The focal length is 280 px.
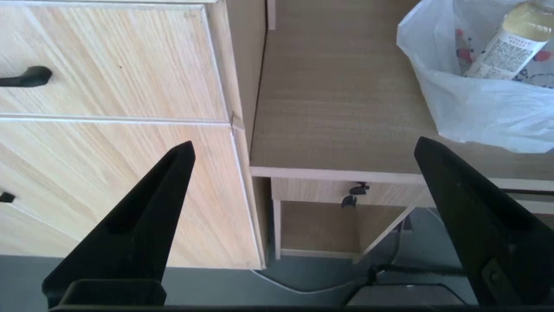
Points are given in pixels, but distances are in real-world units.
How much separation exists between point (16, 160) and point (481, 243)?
20.28 inches

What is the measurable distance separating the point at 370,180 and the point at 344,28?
0.33 m

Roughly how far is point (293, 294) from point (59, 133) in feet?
2.67

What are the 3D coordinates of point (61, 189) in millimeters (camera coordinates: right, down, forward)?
(-341, 41, 464)

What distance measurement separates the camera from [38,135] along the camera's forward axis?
1.117ft

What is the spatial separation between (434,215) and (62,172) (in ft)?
3.69

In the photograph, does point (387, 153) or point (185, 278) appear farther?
point (185, 278)

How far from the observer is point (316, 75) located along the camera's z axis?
0.49m

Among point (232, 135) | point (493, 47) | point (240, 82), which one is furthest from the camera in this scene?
point (493, 47)

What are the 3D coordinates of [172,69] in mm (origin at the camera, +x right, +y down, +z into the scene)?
(-87, -80, 247)

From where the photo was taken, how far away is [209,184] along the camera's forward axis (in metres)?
0.42

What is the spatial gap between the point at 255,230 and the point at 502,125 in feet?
1.50

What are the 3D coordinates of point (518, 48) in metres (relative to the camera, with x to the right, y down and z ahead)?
(0.316, -0.149, 0.374)

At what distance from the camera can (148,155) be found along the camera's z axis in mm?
365

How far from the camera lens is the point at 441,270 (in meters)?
0.96

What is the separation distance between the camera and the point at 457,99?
0.39 meters

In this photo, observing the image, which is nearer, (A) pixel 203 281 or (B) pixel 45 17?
(B) pixel 45 17

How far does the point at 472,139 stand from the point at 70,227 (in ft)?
2.52

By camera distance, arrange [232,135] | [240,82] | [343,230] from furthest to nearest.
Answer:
1. [343,230]
2. [232,135]
3. [240,82]

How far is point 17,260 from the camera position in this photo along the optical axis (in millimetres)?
1000

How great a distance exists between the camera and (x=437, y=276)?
97.6 cm

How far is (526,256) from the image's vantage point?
72mm

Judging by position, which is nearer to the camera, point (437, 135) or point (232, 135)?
point (232, 135)
